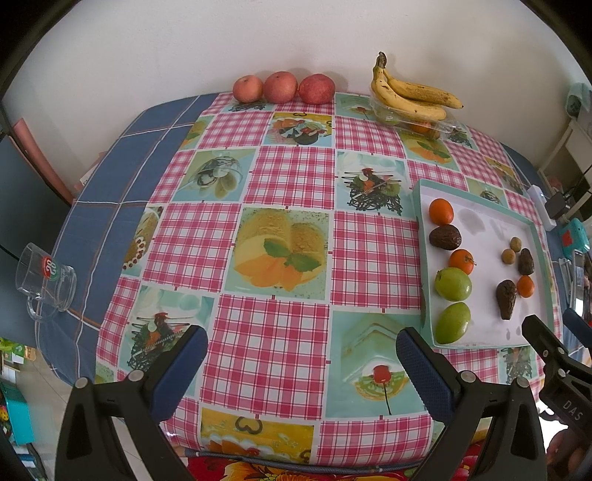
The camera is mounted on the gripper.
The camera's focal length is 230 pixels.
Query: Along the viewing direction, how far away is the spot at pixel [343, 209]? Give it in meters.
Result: 0.291
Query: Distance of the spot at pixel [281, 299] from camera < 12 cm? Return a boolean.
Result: false
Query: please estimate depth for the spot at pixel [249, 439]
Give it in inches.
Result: 6.7
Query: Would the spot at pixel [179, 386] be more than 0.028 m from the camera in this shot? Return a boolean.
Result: true
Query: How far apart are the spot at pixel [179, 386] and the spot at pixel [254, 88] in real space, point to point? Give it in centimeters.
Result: 52.7
